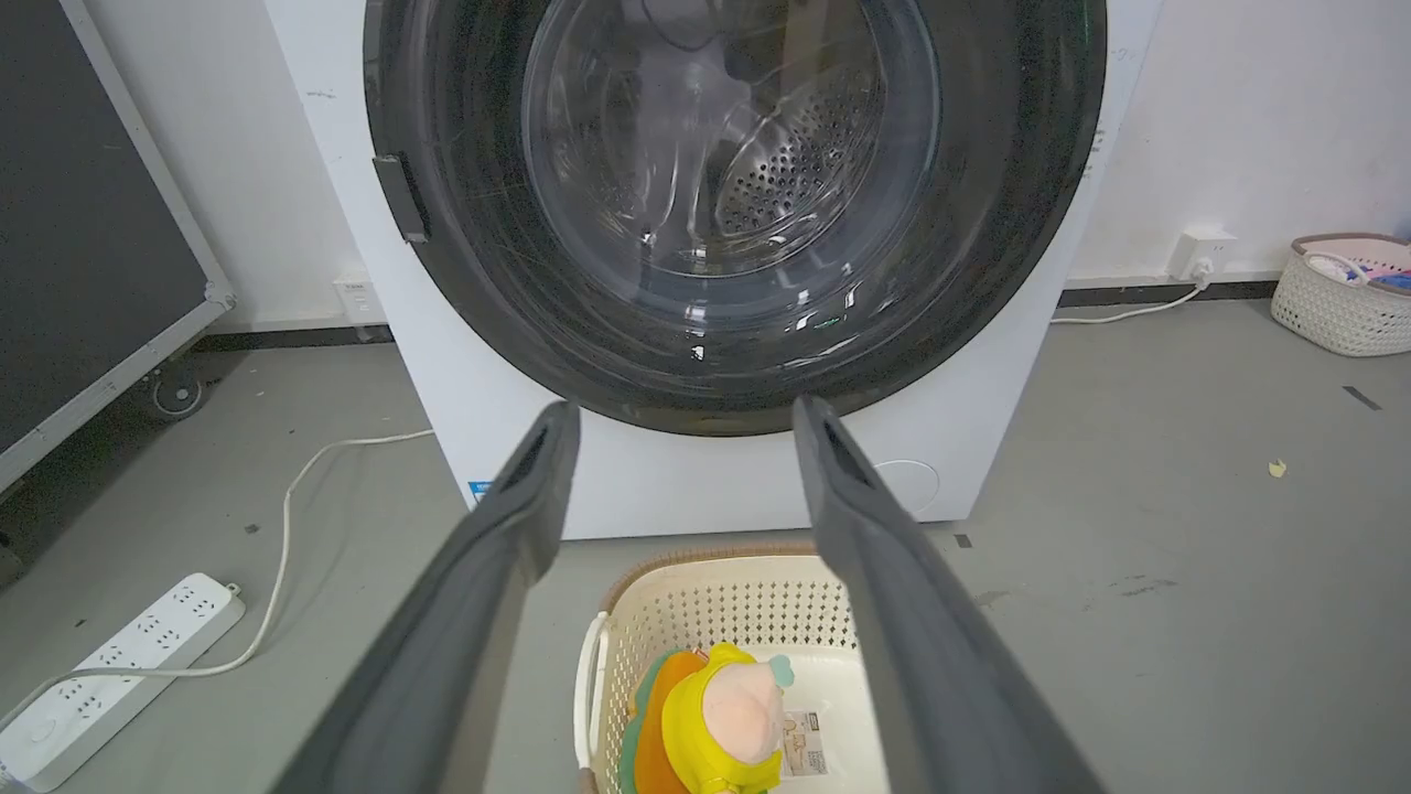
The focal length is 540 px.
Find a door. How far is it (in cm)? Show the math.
Location: (991, 255)
Edges: (398, 218), (1062, 218)
Apparent span = 1062 − 398 = 664 px
Physical span ≈ 47.8 cm
Depth = focal length × physical span ÷ apparent span = 540 × 47.8 ÷ 664 = 38.9 cm
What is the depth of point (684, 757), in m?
0.410
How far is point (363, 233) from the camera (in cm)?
42.6
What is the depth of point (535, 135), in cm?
40.5
